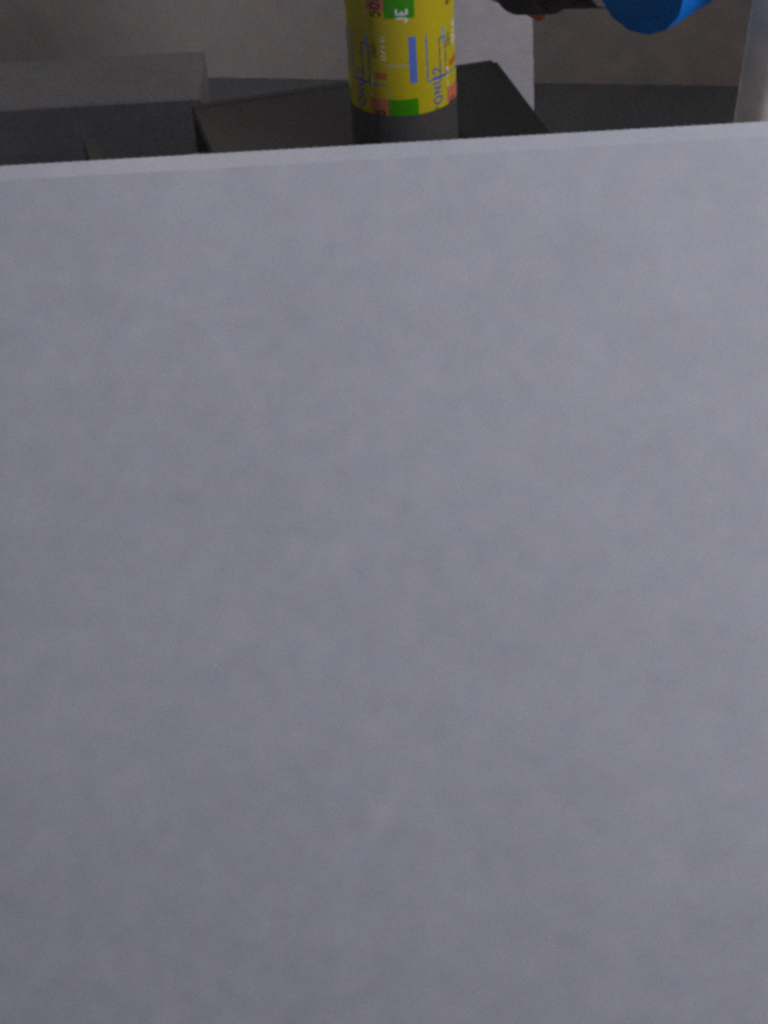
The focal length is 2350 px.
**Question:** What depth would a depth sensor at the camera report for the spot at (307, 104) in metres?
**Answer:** Depth: 2.02 m.

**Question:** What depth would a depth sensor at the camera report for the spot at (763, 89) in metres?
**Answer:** Depth: 1.96 m.

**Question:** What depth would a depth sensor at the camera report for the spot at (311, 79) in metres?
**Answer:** Depth: 5.02 m.

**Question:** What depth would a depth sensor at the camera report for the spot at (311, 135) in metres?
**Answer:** Depth: 1.97 m.

